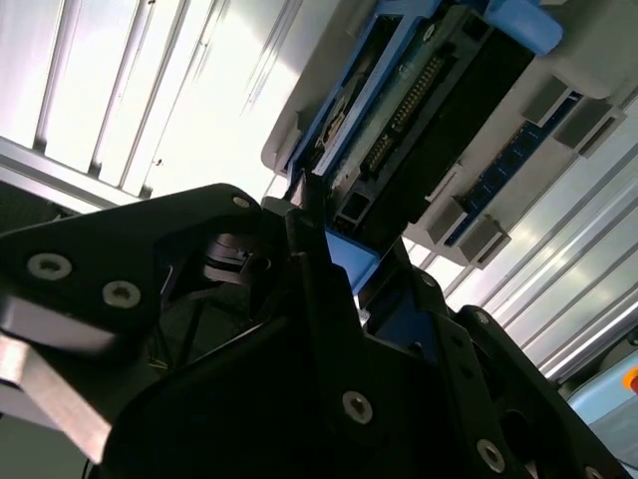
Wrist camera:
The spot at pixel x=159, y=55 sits two hundred sixty-one millimetres from the camera.
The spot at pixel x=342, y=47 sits two hundred fifty-six millimetres from the camera.
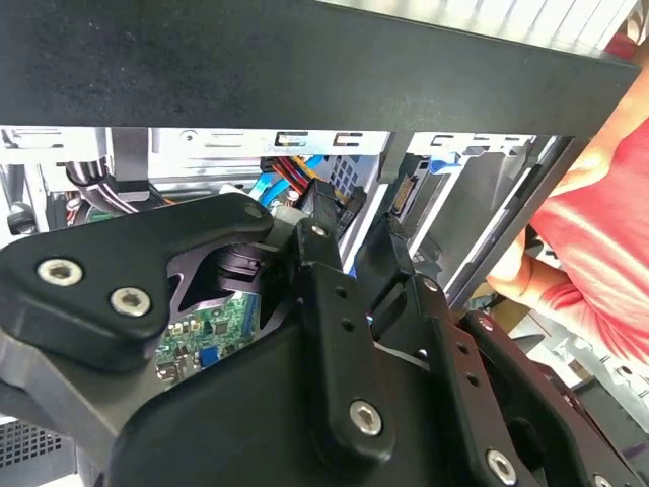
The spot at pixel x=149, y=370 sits seventy-two millimetres from the camera.
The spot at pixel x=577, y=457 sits eighty-two millimetres from the camera.
